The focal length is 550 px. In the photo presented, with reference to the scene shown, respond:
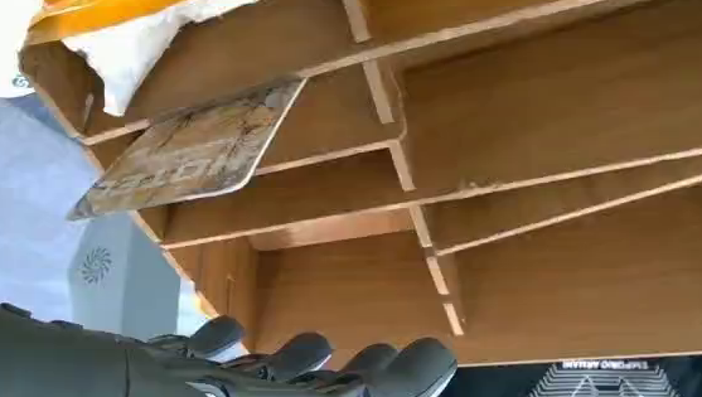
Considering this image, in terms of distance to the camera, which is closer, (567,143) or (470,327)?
(567,143)

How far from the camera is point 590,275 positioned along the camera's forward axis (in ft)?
0.729

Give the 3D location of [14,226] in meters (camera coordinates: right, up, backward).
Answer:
(-1.516, -0.121, -2.290)

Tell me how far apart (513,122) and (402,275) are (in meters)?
0.095

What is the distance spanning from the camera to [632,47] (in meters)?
0.173

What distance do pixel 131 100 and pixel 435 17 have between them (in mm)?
95

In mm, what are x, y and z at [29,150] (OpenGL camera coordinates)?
(-1088, 165, -1741)

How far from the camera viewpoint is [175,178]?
0.411 feet

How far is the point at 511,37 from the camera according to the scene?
0.184 m

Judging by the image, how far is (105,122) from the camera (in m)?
0.170

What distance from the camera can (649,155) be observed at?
156 millimetres

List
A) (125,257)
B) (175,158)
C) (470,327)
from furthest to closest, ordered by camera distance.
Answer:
(125,257) > (470,327) > (175,158)

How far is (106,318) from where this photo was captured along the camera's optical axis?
1.175 m

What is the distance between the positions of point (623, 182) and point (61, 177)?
2.099 meters

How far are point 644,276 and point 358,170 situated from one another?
117 millimetres

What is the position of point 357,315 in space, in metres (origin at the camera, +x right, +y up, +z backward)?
(0.002, -0.053, -0.244)

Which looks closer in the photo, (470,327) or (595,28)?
(595,28)

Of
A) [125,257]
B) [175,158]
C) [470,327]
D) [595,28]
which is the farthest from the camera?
[125,257]

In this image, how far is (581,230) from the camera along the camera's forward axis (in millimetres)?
232

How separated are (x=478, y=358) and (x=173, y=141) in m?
0.147

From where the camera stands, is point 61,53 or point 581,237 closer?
point 61,53

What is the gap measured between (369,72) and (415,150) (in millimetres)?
39

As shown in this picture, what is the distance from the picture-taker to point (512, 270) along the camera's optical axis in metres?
0.232
